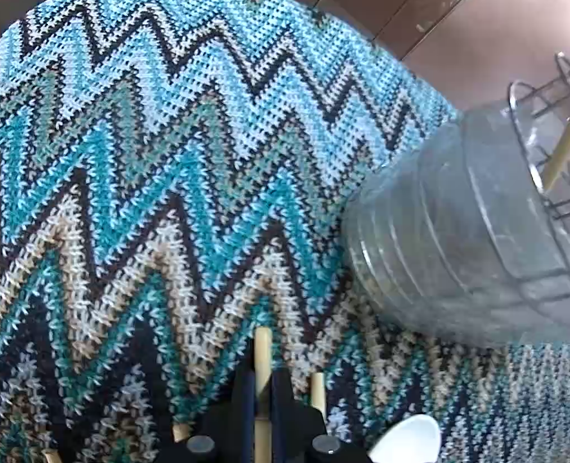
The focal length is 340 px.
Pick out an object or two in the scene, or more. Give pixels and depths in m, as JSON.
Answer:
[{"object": "zigzag-knit cloth", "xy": [135, 147], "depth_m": 0.126}, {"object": "single bamboo chopstick", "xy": [262, 352], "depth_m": 0.114}]

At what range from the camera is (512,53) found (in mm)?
662

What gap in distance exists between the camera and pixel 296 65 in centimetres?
17.8

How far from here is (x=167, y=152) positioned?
131 millimetres

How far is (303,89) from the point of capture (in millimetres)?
173

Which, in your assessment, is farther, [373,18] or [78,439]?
[373,18]

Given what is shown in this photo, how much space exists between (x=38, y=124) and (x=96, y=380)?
10.8cm

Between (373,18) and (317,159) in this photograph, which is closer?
(317,159)

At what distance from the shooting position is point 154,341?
10.5 centimetres

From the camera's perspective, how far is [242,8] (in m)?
0.18

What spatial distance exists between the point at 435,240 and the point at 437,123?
0.507 ft

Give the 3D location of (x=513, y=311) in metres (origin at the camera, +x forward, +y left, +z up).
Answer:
(0.088, -0.073, -0.022)

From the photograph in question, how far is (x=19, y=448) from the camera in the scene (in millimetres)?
71

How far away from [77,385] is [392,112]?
0.706 ft

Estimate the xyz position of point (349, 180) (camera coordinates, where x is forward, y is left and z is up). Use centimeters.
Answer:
(16.2, -3.1, 2.5)

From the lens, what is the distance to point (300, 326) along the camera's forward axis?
12.7 cm

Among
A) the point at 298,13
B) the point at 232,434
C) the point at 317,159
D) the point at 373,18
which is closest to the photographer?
the point at 232,434

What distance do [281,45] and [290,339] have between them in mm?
160
